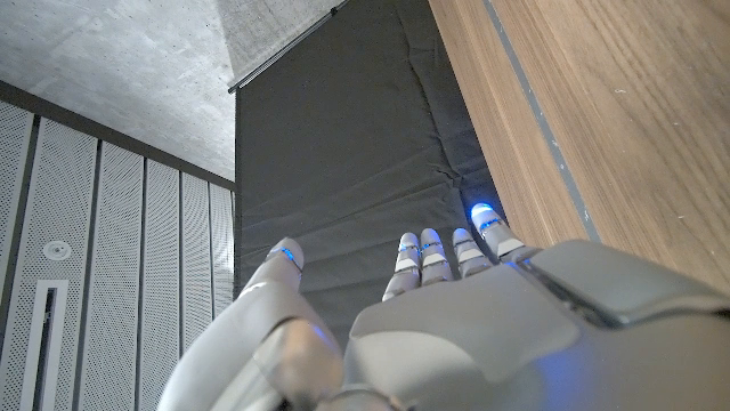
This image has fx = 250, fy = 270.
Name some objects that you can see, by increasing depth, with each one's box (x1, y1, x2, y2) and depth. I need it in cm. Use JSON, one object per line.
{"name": "wooden panel", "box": [430, 0, 586, 247], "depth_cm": 34.2}
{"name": "black fabric curtain", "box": [235, 0, 502, 346], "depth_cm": 80.2}

